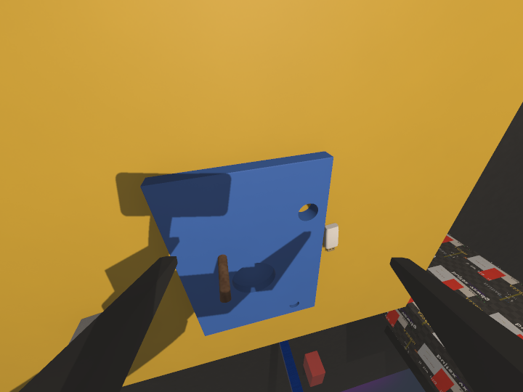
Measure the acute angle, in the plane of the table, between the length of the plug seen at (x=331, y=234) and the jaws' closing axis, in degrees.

80

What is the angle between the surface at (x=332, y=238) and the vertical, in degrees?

90

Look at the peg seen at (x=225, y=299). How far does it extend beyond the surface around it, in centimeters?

3.7

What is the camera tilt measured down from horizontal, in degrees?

57

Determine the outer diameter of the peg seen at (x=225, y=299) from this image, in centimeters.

0.8

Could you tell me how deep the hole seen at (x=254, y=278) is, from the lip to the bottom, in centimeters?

0.7

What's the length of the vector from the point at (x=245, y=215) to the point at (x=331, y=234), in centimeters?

9.2

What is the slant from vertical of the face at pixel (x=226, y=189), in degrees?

90

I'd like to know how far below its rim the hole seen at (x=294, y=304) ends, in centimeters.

0.3

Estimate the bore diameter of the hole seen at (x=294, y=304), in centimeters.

1.2

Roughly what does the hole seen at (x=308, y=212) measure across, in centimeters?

1.7

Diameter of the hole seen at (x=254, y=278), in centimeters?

4.1

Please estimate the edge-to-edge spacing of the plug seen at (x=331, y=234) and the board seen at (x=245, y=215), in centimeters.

0.7

